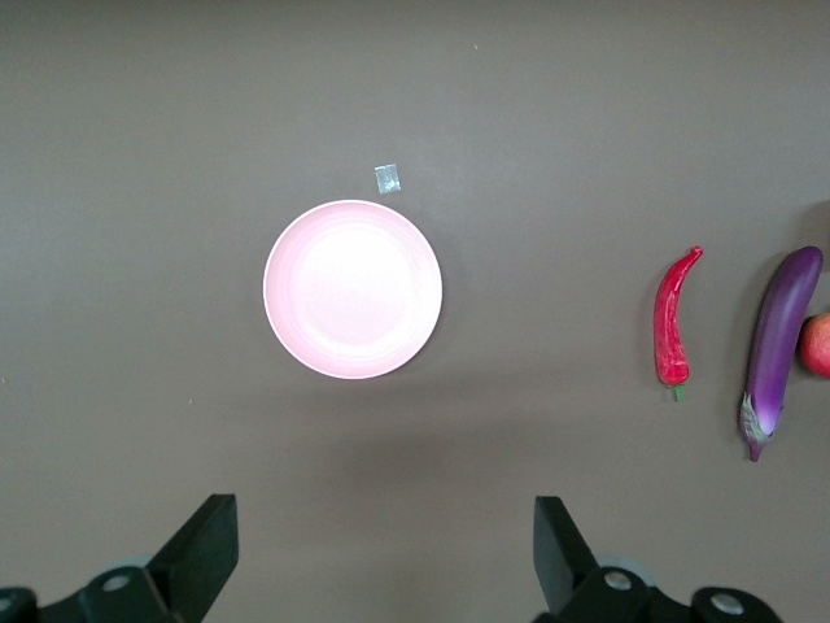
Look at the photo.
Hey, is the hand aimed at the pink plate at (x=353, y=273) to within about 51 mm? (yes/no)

no

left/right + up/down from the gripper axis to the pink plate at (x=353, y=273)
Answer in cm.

left: 6.4 cm, up: 7.6 cm

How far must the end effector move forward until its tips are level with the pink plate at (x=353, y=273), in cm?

40.9 cm

